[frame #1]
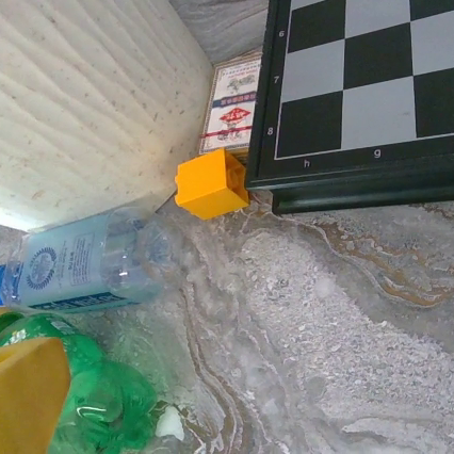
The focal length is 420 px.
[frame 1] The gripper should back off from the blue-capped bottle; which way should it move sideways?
right

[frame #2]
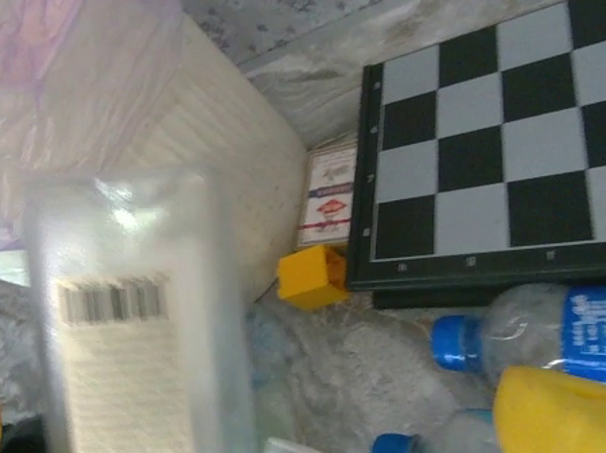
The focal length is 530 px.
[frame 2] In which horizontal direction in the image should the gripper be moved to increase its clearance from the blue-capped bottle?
left

